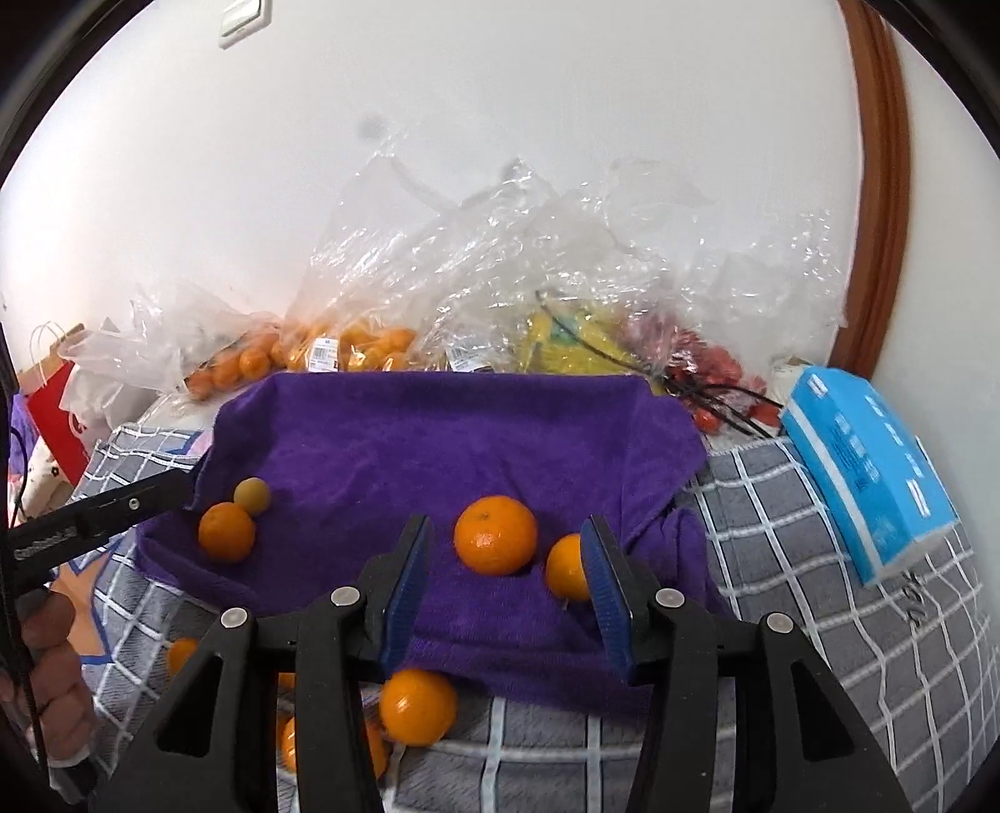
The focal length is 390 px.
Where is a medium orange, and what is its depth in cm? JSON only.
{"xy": [495, 535], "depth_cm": 18.0}
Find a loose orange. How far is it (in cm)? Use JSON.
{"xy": [417, 707], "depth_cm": 11.8}
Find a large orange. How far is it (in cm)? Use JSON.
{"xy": [227, 532], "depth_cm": 17.9}
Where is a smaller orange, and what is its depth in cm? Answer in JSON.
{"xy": [567, 568], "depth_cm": 16.8}
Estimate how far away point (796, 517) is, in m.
0.190
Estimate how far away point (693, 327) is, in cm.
31.2
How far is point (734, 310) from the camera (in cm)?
30.5
